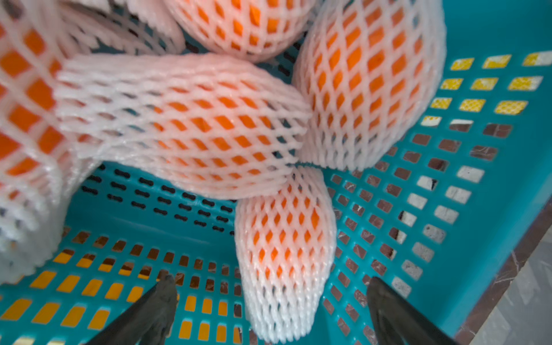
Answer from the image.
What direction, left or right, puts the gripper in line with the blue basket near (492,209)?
I'm going with right.
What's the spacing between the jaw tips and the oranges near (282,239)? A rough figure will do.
1 inch, roughly.
